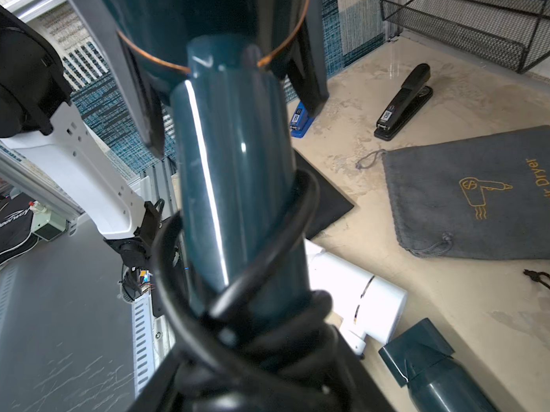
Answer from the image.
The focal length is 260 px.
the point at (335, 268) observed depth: 37.4 cm.
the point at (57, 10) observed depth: 45.6 cm.
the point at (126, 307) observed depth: 51.5 cm.
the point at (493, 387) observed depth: 31.8 cm.
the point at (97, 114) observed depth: 60.5 cm.
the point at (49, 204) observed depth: 64.9 cm.
